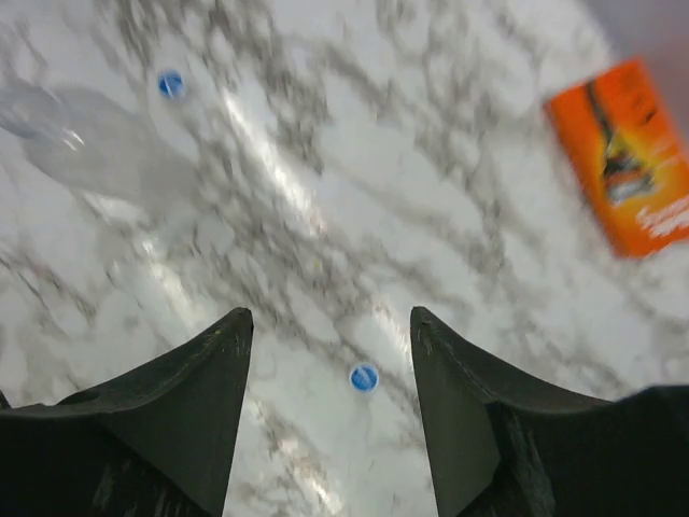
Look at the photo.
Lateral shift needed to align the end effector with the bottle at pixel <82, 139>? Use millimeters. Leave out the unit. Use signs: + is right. -258
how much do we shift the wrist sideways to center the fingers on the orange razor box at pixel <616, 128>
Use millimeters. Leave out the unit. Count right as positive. 271
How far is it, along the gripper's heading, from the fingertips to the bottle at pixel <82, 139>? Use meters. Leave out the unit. 0.284
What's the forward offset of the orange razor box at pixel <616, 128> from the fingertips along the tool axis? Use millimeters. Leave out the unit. 279
